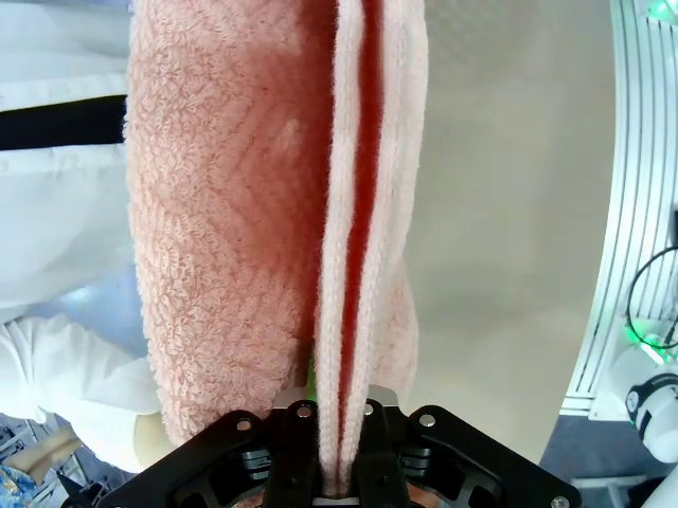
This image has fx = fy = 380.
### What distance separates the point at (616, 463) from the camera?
Around 1.465m

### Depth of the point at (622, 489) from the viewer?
Around 1.393m

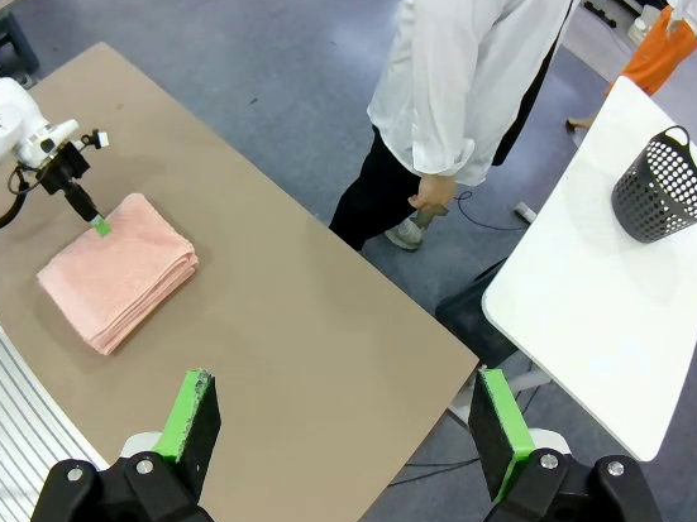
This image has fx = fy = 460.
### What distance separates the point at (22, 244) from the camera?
Around 0.747m

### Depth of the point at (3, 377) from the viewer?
Around 0.760m

